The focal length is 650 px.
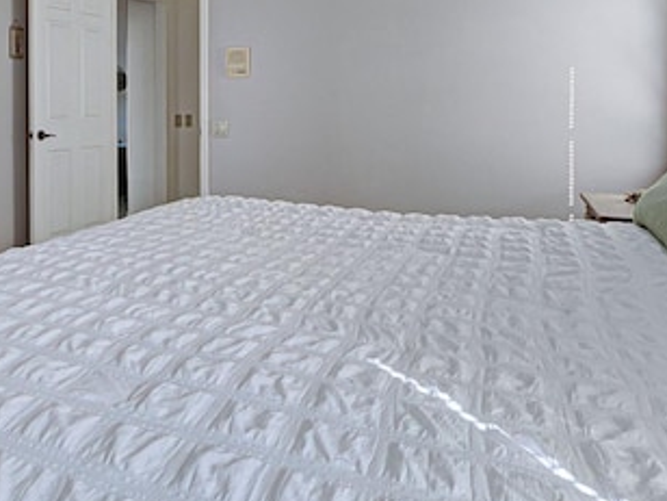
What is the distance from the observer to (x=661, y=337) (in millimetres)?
1374

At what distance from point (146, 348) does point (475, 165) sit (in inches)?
120

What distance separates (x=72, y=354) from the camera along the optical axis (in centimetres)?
110

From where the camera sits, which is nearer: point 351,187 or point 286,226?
point 286,226

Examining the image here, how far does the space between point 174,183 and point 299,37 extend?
2197 mm

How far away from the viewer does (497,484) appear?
85 cm

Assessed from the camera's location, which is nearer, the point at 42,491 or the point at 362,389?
the point at 42,491

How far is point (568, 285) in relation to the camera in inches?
68.0

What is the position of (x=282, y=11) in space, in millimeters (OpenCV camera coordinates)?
(-320, -1522, 4010)

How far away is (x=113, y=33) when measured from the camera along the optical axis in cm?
433

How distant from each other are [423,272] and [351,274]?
0.65 ft

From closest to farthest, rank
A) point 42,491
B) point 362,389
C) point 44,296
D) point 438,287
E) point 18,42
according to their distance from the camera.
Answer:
point 42,491 → point 362,389 → point 44,296 → point 438,287 → point 18,42

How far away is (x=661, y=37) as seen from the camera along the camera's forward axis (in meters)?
3.58

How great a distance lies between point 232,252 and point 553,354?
3.11 ft

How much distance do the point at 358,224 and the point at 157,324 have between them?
1.30m

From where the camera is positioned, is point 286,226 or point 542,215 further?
point 542,215

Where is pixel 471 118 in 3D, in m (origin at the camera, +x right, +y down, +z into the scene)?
(0.76, -0.77, 3.86)

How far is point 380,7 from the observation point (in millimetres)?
3856

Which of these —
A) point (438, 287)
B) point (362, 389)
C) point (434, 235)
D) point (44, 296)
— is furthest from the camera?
point (434, 235)

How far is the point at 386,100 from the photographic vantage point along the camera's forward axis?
13.0ft

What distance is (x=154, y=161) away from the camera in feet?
18.9

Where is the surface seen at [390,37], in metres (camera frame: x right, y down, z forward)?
(0.33, -1.27, 3.87)

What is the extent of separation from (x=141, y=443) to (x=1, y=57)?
354cm
